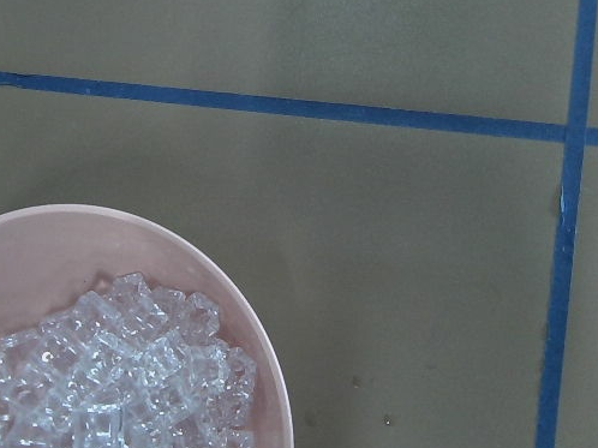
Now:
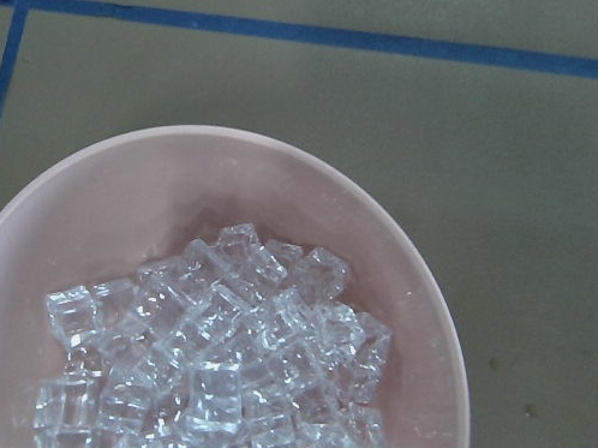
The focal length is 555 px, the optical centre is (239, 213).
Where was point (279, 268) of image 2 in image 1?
[160, 314]
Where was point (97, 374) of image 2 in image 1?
[6, 418]
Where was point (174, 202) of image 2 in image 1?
[68, 259]
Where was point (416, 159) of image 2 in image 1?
[284, 206]
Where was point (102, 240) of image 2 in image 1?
[5, 297]
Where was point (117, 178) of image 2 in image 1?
[7, 247]
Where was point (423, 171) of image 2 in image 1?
[291, 216]
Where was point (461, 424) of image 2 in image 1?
[290, 446]
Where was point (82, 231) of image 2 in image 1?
out of view
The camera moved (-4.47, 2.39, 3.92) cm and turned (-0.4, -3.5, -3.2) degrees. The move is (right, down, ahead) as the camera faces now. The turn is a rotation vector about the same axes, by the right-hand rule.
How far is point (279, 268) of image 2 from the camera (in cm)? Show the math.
In image 1: (160, 314)
Lens distortion: small
With the camera's turn undone = (160, 314) rotated by (0.4, 3.5, 3.2) degrees = (189, 306)
Disparity in x = 189 − 279 = -90 px
Pixels from centre = 189 − 239 = -50 px
Depth = (focal length × move right − pixels from centre × move ahead) ÷ disparity = (555 × (-4.47) − (-50) × 3.92) ÷ (-90) = (-2480.85 − (-196)) ÷ (-90) = -2284.85 ÷ (-90) = 25.4 cm
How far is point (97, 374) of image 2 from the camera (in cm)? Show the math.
In image 1: (6, 418)
Lens distortion: small
With the camera's turn undone = (6, 418) rotated by (0.4, 3.5, 3.2) degrees = (35, 397)
Disparity in x = 35 − 97 = -62 px
Pixels from centre = 35 − 239 = -204 px
Depth = (focal length × move right − pixels from centre × move ahead) ÷ disparity = (555 × (-4.47) − (-204) × 3.92) ÷ (-62) = (-2480.85 − (-799.68)) ÷ (-62) = -1681.17 ÷ (-62) = 27.1 cm
